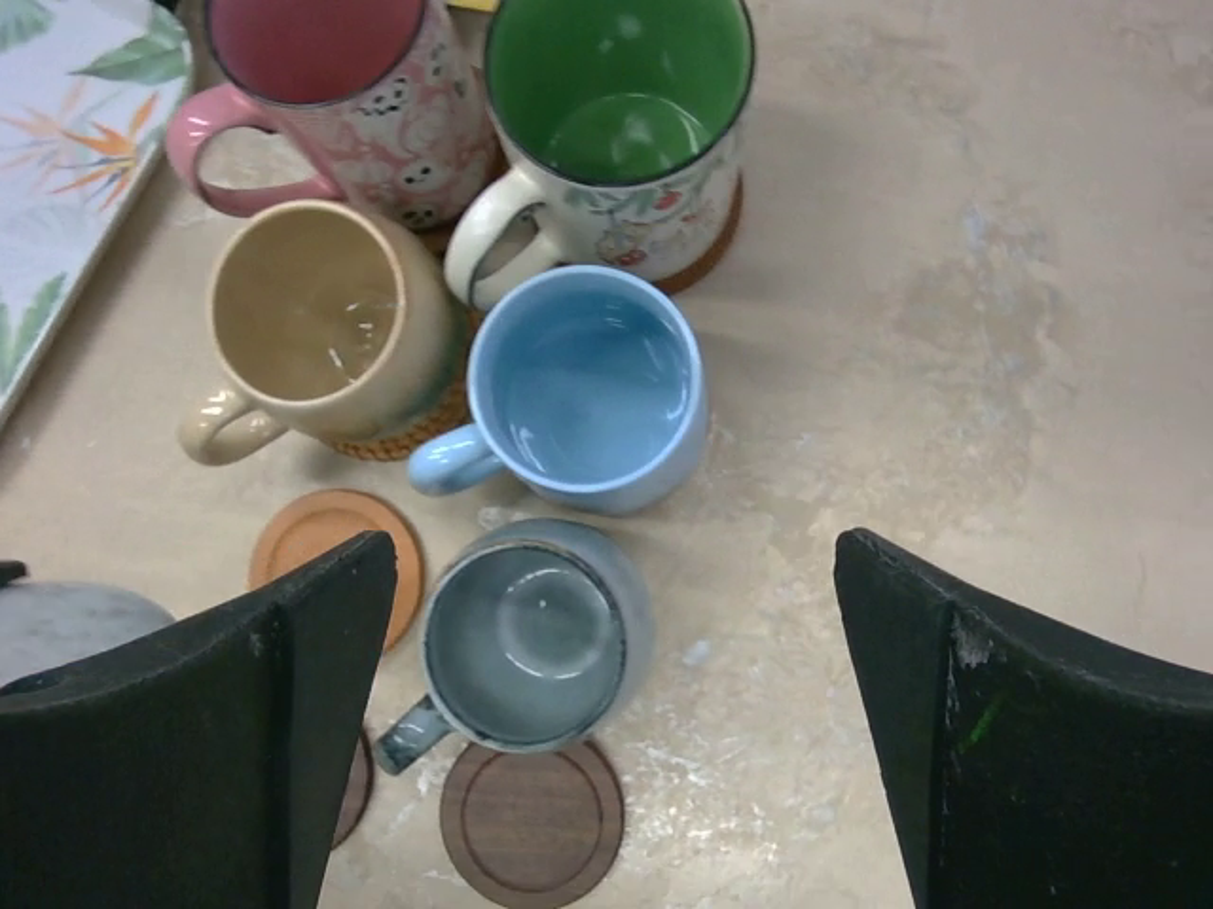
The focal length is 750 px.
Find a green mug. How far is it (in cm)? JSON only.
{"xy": [616, 95], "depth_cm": 36.4}
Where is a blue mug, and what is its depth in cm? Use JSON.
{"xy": [588, 389], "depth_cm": 37.1}
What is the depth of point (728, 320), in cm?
38.1
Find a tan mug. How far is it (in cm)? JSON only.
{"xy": [338, 330], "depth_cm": 36.6}
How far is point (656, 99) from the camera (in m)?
0.36
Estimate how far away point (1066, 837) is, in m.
0.07
